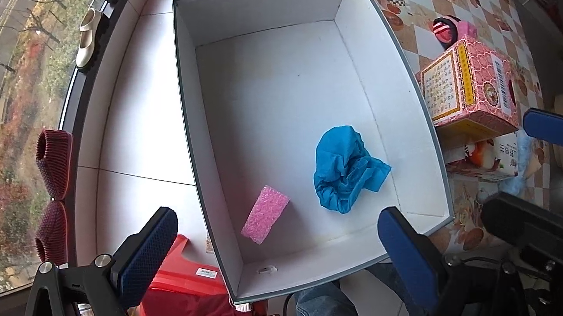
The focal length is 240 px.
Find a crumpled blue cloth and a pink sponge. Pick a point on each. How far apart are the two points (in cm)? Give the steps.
Crumpled blue cloth: pixel (343, 170), depth: about 21.8 cm
Pink sponge: pixel (264, 214), depth: about 18.6 cm
Offset across the image: about 7.9 cm
Depth offset = 21.8 - 18.6 = 3.2 cm
Distance = sqrt(offset across the image^2 + depth offset^2) = sqrt(7.9^2 + 3.2^2) = 8.5 cm
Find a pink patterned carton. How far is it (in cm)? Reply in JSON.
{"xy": [473, 86], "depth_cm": 14.4}
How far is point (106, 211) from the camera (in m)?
0.747
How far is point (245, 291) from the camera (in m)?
0.160
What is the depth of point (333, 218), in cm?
25.5
